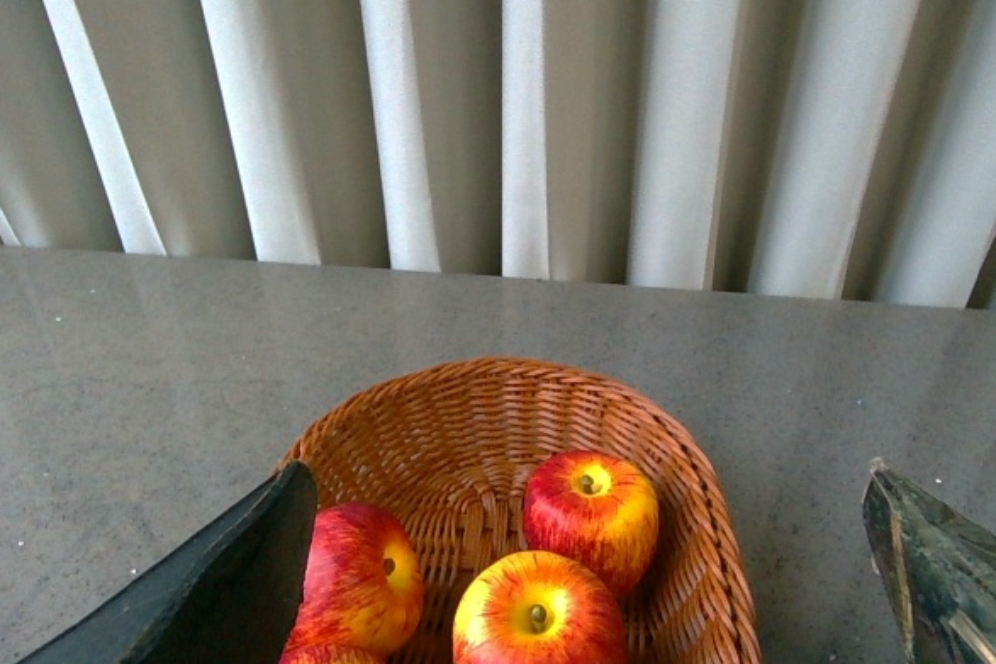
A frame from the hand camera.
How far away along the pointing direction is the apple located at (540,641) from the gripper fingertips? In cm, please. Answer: Approx. 9.3 centimeters.
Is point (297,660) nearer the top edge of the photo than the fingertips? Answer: No.
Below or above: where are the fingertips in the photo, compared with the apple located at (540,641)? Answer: The fingertips appear above the apple located at (540,641) in the photo.
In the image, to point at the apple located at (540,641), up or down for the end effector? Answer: Down in the wrist-cam view.
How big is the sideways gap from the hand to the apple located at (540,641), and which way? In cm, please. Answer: About 0.1 centimeters to the left.
